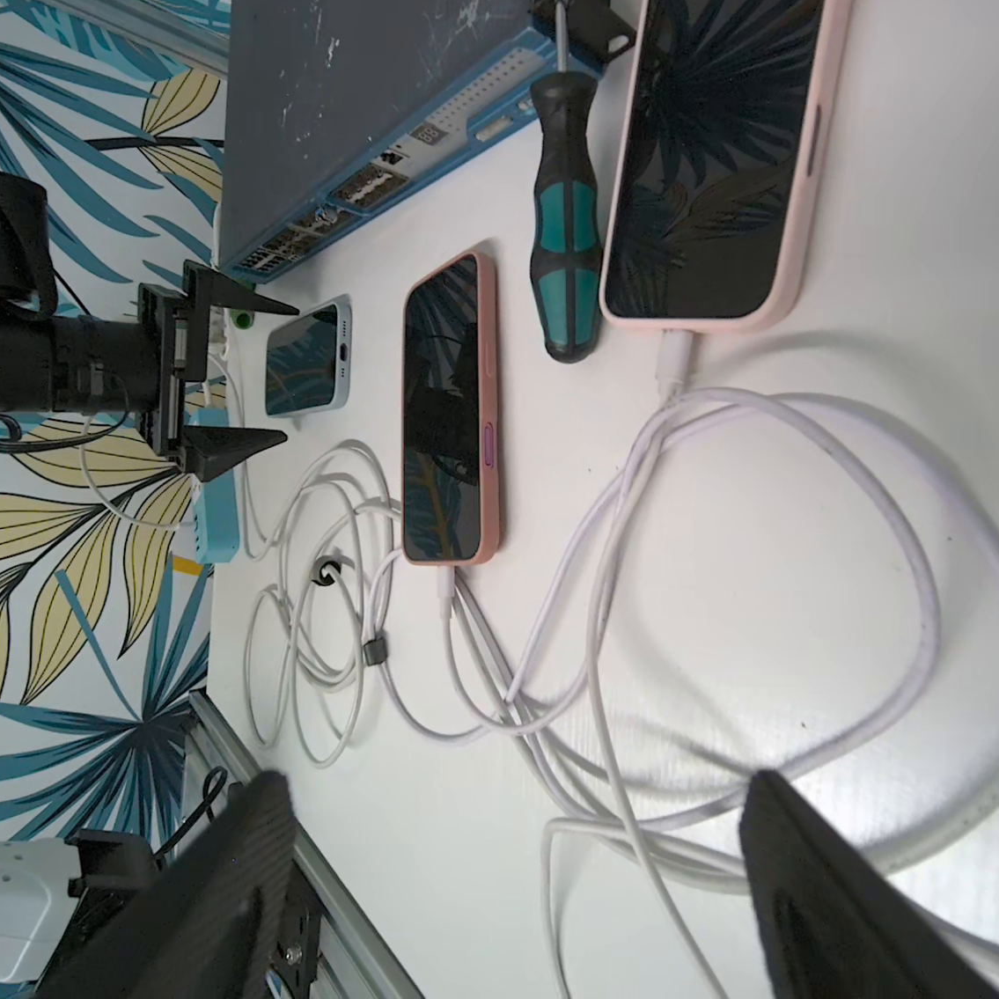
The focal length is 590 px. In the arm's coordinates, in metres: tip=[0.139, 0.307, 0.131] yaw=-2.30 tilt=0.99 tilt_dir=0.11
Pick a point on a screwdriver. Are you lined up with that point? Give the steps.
Screwdriver: at (565, 263)
Where the gripper would land, going straight down: (828, 687)
Gap right in the image ~ -0.076 m
Gap up in the image ~ 0.139 m
Image right, in the arm's axes = (cos(yaw), sin(yaw)) = (cos(-2.30), sin(-2.30)) = (-0.666, -0.746)
Image up, in the arm's axes = (-sin(yaw), cos(yaw)) = (0.746, -0.666)
Move = gap right * image right + gap up * image up = -0.076 * (-0.666, -0.746) + 0.139 * (0.746, -0.666) = (0.154, -0.036) m
New position = tip + move = (0.139, 0.307) + (0.154, -0.036) = (0.293, 0.271) m
Length of the move = sqrt(0.154**2 + (-0.036)**2) = 0.158 m
Lined up (within 0.02 m)? 0.158 >= 0.02, so no
